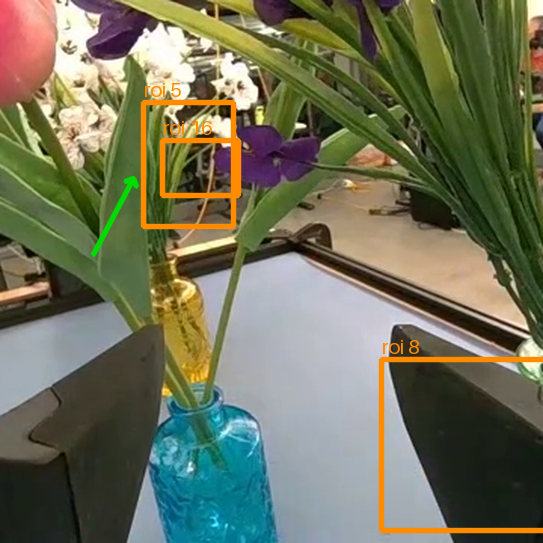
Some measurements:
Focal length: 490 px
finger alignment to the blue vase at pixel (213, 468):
left 27 mm; down 126 mm
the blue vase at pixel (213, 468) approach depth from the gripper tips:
103 mm
